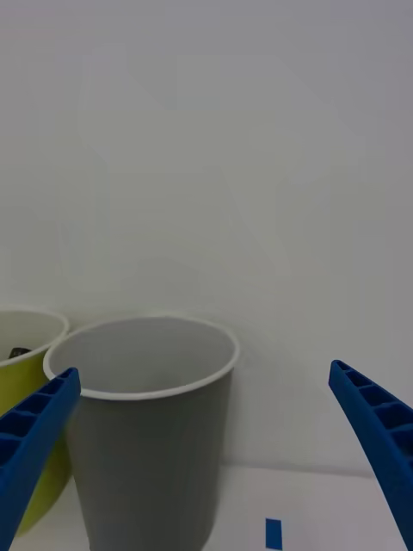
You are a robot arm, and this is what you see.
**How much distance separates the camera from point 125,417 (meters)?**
That's 0.284 m.

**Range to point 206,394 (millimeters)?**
That's 305 mm.

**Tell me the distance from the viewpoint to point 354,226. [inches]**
Point 354,226 sits about 16.1 in away.

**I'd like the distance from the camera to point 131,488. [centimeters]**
About 31.3 cm.

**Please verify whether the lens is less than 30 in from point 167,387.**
yes

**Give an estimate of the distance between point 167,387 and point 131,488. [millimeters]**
Roughly 161 mm.

